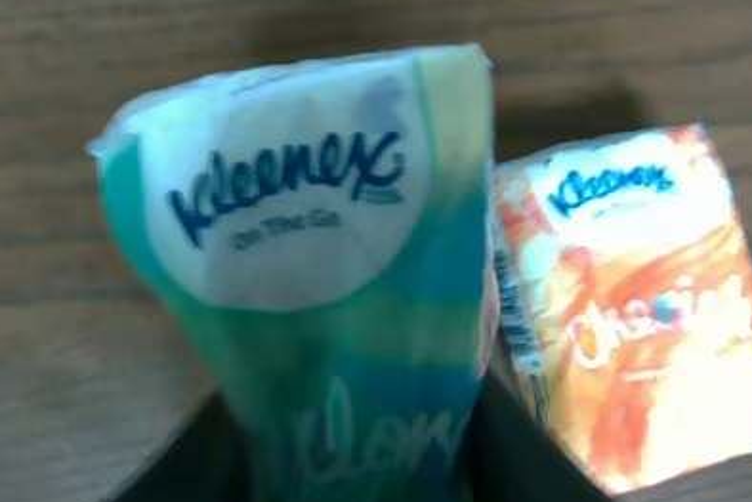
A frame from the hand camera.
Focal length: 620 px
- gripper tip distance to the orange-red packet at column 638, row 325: 0.07 m
